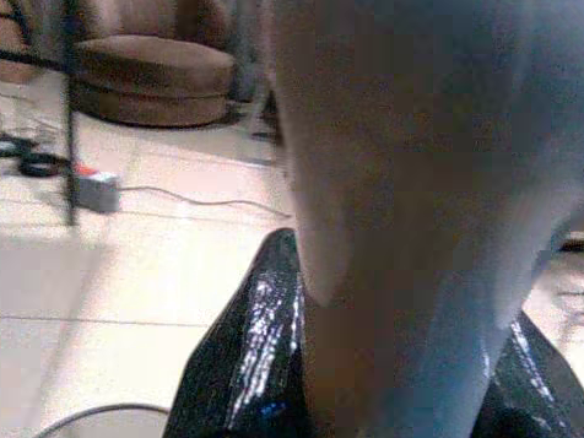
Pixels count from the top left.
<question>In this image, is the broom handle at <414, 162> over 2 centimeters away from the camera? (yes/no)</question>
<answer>yes</answer>
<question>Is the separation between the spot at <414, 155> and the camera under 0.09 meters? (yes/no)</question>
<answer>yes</answer>
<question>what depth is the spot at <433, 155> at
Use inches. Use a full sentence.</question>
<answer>Looking through the camera, the spot at <433, 155> is about 2.0 inches away.</answer>
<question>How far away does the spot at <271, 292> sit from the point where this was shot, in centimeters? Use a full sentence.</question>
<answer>Measured from the camera, the spot at <271, 292> is 6.7 centimeters away.</answer>
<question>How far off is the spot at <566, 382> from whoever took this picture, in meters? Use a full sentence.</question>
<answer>The spot at <566, 382> has a depth from the camera of 0.061 meters.</answer>
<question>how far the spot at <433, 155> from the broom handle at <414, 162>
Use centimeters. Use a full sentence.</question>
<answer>The broom handle at <414, 162> lies at a distance from the spot at <433, 155> of about 0.2 centimeters.</answer>
